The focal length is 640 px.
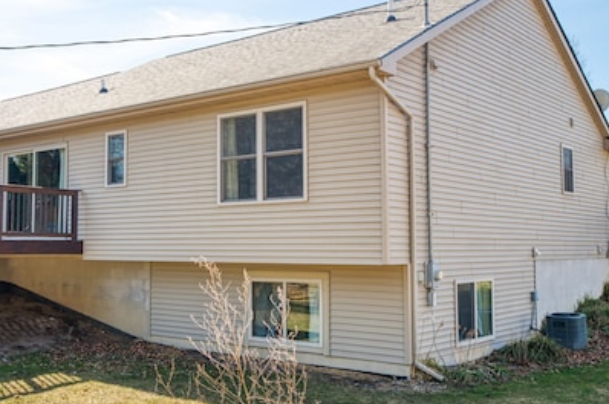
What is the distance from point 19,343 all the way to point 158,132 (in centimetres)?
434

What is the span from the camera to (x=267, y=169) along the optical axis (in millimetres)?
9459

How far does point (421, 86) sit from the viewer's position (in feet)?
31.2

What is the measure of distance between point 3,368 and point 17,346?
127cm

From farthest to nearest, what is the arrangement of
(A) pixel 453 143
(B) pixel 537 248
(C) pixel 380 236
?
(B) pixel 537 248 → (A) pixel 453 143 → (C) pixel 380 236

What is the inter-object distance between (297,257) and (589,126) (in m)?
9.68

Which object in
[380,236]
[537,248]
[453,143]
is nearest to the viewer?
[380,236]

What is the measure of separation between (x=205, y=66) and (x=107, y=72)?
6.53 meters

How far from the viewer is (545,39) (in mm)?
13486

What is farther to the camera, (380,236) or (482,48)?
(482,48)

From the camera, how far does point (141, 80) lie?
1326 centimetres

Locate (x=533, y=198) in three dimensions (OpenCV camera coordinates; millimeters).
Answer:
(4259, -76, 12564)

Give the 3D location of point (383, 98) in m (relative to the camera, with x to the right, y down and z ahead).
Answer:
(1.02, -1.36, 8.55)

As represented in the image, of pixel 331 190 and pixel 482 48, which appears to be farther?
pixel 482 48

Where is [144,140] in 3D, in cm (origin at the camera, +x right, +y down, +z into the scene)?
(-275, -107, 1081)

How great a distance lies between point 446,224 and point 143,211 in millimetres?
4924

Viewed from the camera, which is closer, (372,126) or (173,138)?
(372,126)

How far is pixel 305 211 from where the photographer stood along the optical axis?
9024 millimetres

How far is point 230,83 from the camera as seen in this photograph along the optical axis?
946 cm

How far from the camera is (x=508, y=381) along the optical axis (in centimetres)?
914

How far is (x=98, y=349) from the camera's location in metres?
10.7

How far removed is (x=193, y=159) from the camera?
1013 centimetres

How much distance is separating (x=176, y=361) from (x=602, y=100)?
38.7ft
